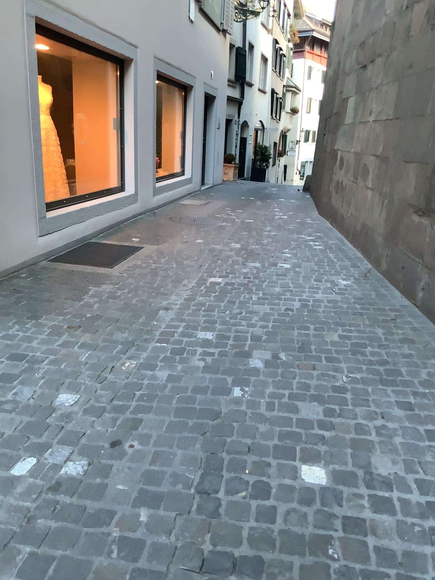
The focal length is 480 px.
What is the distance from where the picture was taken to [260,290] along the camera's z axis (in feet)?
12.8

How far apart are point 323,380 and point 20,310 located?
6.79 feet

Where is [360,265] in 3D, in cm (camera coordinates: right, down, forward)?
(141, -18, 474)

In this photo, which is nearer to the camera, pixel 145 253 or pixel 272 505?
pixel 272 505

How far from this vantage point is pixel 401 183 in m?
4.16

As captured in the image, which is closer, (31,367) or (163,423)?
(163,423)

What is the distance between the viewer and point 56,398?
7.47 ft

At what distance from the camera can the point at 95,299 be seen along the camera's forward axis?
11.7 feet

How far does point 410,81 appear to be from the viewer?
4.13 metres

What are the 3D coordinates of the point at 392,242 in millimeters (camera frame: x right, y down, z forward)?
(1527, -359, 4195)

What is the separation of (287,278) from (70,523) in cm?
297

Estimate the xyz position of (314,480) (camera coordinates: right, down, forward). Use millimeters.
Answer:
(362, 723, 1771)

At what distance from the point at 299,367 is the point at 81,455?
124cm

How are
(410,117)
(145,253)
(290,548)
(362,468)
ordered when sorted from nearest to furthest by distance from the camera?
1. (290,548)
2. (362,468)
3. (410,117)
4. (145,253)

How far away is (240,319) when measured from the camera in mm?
3293

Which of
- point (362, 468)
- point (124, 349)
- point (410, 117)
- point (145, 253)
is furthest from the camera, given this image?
point (145, 253)

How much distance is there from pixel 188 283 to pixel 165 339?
1.14 metres

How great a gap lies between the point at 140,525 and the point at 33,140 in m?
3.37

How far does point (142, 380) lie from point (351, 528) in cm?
128

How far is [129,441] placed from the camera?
6.55 ft

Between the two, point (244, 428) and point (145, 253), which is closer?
point (244, 428)

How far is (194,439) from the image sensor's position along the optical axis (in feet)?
6.60

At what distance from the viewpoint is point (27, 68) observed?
12.6 feet
